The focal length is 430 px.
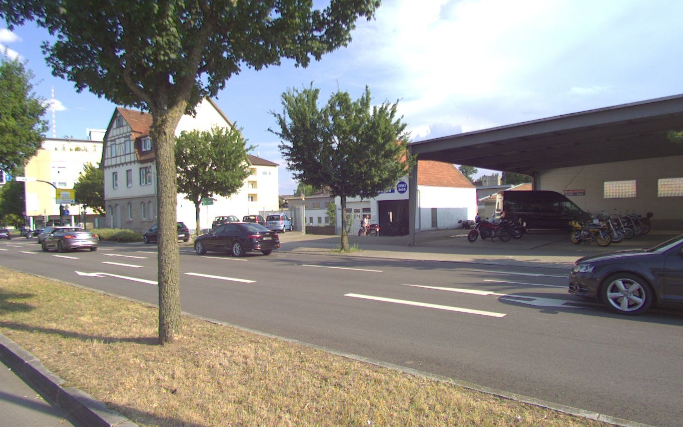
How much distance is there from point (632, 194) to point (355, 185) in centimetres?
2457

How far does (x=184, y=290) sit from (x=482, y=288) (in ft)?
21.0

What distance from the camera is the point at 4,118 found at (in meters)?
10.5

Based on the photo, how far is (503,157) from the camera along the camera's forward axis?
25905 millimetres

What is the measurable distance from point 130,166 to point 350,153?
89.8 ft

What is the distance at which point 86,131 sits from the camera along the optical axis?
257ft

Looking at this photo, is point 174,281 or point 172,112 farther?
point 174,281

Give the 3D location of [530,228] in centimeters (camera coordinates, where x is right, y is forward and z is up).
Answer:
(1176, 2720, -90)

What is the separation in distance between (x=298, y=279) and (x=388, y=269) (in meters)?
3.28

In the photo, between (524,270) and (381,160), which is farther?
(381,160)

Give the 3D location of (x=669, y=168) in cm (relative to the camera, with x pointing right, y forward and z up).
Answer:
(2249, 3020, 298)

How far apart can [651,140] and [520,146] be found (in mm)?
6339

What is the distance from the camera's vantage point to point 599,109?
51.7 feet

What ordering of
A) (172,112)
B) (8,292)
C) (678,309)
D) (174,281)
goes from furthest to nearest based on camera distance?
(174,281) → (8,292) → (678,309) → (172,112)

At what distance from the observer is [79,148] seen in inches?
2738

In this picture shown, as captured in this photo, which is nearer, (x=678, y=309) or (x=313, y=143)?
(x=678, y=309)

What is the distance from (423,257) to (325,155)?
6406mm

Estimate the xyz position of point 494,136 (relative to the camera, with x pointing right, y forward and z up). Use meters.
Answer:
(6.41, 18.28, 3.15)

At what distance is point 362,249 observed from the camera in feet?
66.7

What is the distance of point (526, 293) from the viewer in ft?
27.4

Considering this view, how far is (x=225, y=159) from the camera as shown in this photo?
25.1 metres

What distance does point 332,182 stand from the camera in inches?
734

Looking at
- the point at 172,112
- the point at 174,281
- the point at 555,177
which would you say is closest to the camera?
the point at 172,112
